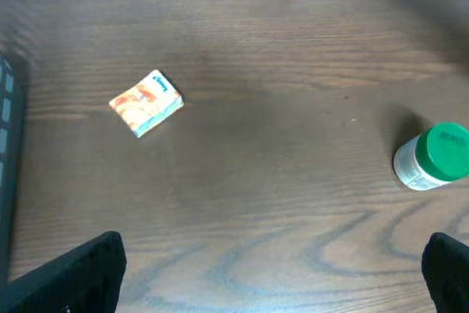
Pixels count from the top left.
how far do the fingers have to go forward to get to the bottle at [437, 158]
Options: 236 mm | 750 mm | 420 mm
-> 236 mm
Which direction and how far sideways to align the fingertips with the bottle at [437, 158]?
Options: right 185 mm | left 185 mm
-> right 185 mm
